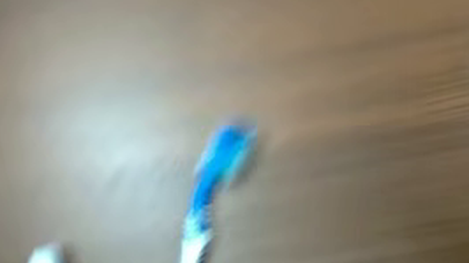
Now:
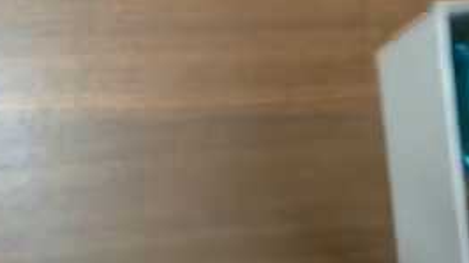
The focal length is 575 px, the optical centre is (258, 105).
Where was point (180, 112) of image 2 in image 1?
[289, 144]
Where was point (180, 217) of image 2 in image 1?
[299, 248]
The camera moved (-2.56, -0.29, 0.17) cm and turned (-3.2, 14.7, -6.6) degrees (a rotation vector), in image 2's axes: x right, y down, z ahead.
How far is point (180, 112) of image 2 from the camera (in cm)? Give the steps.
Match in image 1: (289, 144)
Lens distortion: small
Without the rotation = (289, 144) rotated by (3.2, -14.7, 6.6) degrees = (137, 107)
Parallax in x = 137 − 180 = -43 px
Pixels from centre = 137 − 258 = -121 px
Depth = (focal length × move right − pixels from centre × move ahead) ÷ parallax = (575 × (-2.56) − (-121) × 0.17) ÷ (-43) = (-1472 − (-20.57)) ÷ (-43) = -1451.43 ÷ (-43) = 33.8 cm
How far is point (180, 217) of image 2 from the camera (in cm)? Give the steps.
Match in image 1: (299, 248)
Lens distortion: small
Without the rotation = (299, 248) rotated by (3.2, -14.7, 6.6) degrees = (136, 212)
Parallax in x = 136 − 180 = -44 px
Pixels from centre = 136 − 258 = -122 px
Depth = (focal length × move right − pixels from centre × move ahead) ÷ parallax = (575 × (-2.56) − (-122) × 0.17) ÷ (-44) = (-1472 − (-20.74)) ÷ (-44) = -1451.26 ÷ (-44) = 33.0 cm
